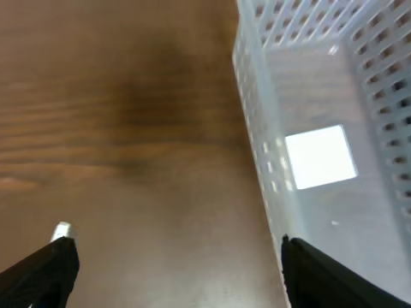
The label @ <319, 158> left of the gripper?
=> no
How far does the hand need to go straight ahead to be even with the label @ <319, 158> (inches)?
=> 5.5 in in the pointing direction.
